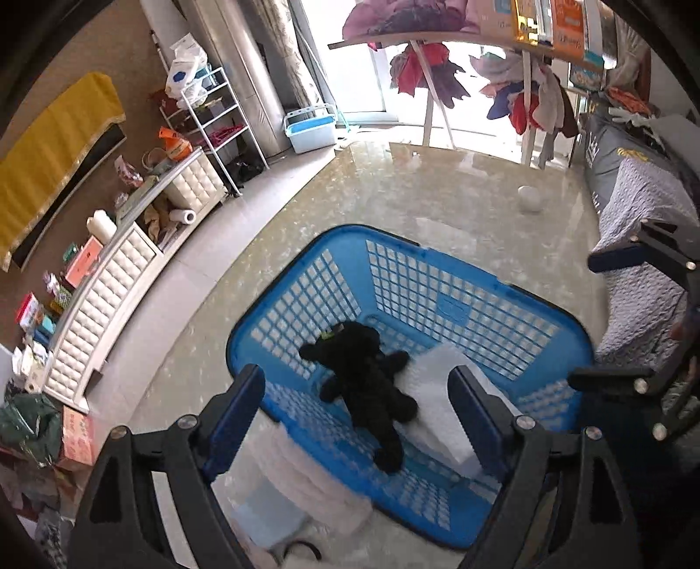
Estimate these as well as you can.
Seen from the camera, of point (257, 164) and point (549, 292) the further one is point (257, 164).
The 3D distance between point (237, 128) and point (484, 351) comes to 1.8 m.
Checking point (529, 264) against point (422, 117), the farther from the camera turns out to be point (422, 117).
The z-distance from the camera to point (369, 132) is 1.6 m.
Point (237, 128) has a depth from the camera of 1.4 m.
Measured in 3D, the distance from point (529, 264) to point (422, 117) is 1.7 m.
